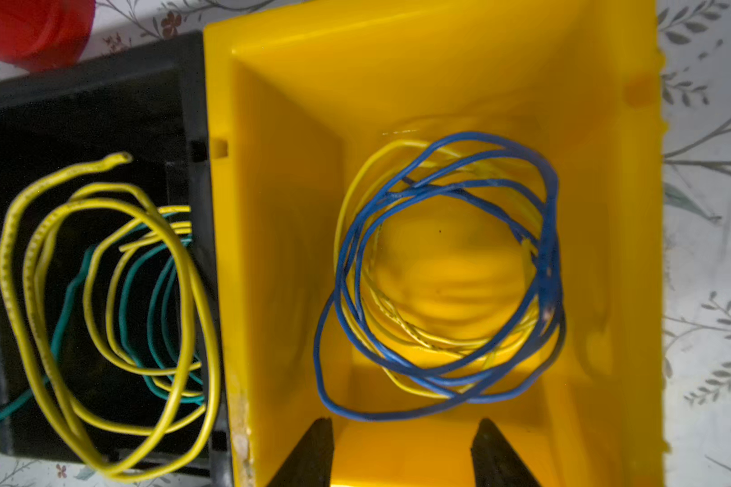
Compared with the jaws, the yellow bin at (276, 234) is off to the left.
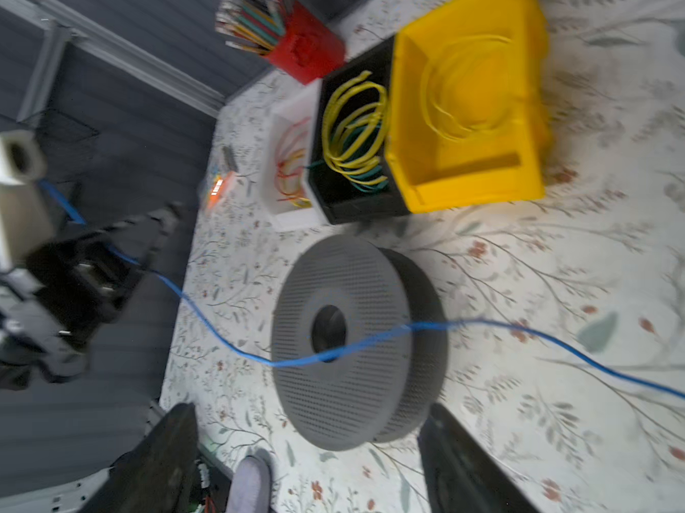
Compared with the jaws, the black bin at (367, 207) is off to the right.
